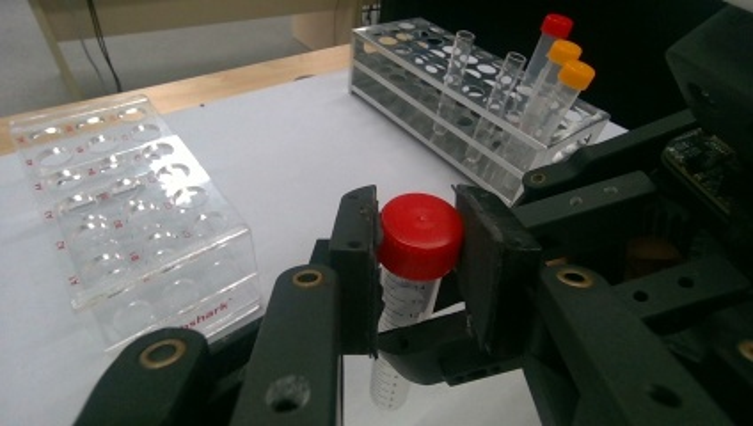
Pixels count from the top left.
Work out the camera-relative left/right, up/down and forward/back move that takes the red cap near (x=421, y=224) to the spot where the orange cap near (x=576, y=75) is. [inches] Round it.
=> 5 in right, then 4 in up, then 6 in forward.
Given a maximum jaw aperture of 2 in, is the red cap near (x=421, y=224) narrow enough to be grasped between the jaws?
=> Yes.
